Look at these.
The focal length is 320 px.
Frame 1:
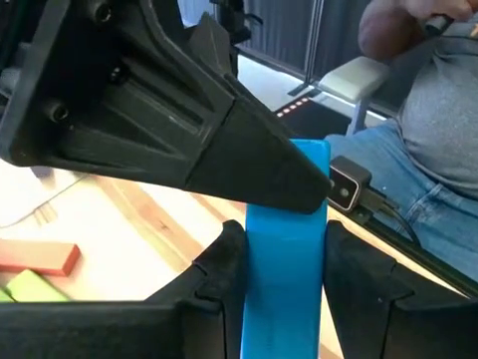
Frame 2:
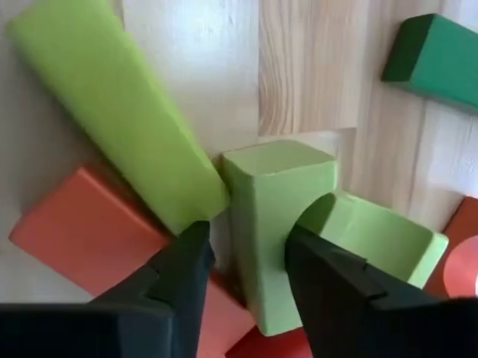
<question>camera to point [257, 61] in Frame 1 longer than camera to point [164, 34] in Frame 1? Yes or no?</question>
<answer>yes</answer>
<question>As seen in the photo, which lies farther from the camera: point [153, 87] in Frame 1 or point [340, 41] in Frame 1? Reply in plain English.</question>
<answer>Comparing point [340, 41] in Frame 1 and point [153, 87] in Frame 1, the more distant object is point [340, 41] in Frame 1.</answer>
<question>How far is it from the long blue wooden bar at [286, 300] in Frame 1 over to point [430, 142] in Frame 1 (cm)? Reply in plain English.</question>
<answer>The Euclidean distance from the long blue wooden bar at [286, 300] in Frame 1 to point [430, 142] in Frame 1 measures 61.7 centimetres.</answer>
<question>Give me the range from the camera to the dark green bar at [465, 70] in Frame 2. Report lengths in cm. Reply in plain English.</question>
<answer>Seen from the camera, the dark green bar at [465, 70] in Frame 2 lies at a depth of 12.5 centimetres.</answer>
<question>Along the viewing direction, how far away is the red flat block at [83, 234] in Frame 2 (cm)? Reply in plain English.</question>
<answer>The camera is separated from the red flat block at [83, 234] in Frame 2 by 9.2 centimetres.</answer>
